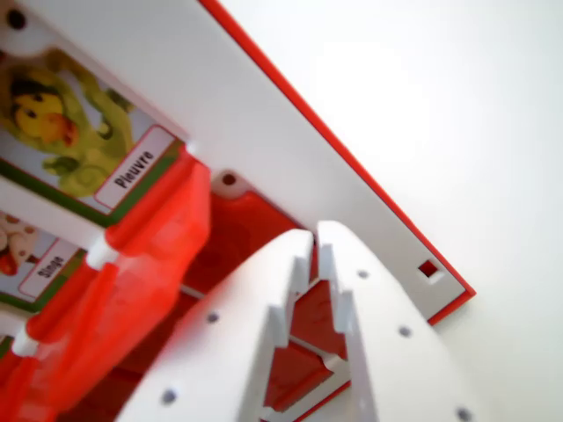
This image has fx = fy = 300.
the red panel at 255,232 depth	2.7 inches.
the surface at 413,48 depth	4.4 inches.
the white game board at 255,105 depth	2.1 inches.
